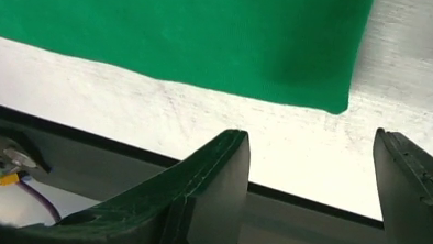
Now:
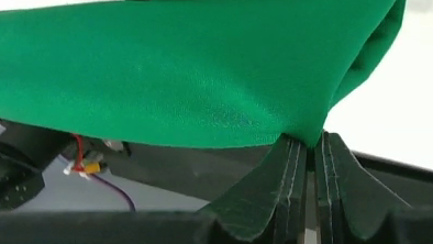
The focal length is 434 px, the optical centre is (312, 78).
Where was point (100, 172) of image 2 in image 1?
[20, 181]
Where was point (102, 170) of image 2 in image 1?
[22, 179]
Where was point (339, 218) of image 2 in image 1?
on the gripper
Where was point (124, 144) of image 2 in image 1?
[38, 160]
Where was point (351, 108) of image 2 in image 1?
[318, 165]
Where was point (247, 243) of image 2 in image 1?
on the gripper
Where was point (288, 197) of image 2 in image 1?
on the gripper
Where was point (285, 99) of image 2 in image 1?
moved
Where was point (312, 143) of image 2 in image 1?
on the gripper
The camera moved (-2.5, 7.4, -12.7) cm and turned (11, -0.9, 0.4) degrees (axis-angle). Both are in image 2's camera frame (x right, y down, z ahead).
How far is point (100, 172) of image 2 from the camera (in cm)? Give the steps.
Same point in image 1: (20, 181)
Lens distortion: small
With the camera's turn undone = (20, 181) rotated by (-11, 0.9, -0.4) degrees = (12, 275)
Parallax in y = 275 - 172 = 103 px
Pixels from centre = 275 - 78 = 197 px
Depth = (focal length * move down - pixels from centre * move ahead) / parallax = (434 * 7.4 - 197 * (-12.7)) / 103 = (3211.6 - (-2501.9)) / 103 = 5713.5 / 103 = 55.5 cm
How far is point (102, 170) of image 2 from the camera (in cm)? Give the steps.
Same point in image 1: (22, 179)
Lens distortion: small
With the camera's turn undone = (22, 179) rotated by (-11, 0.9, -0.4) degrees = (14, 273)
Parallax in y = 273 - 170 = 103 px
Pixels from centre = 273 - 78 = 195 px
Depth = (focal length * move down - pixels from centre * move ahead) / parallax = (434 * 7.4 - 195 * (-12.7)) / 103 = (3211.6 - (-2476.5)) / 103 = 5688.1 / 103 = 55.2 cm
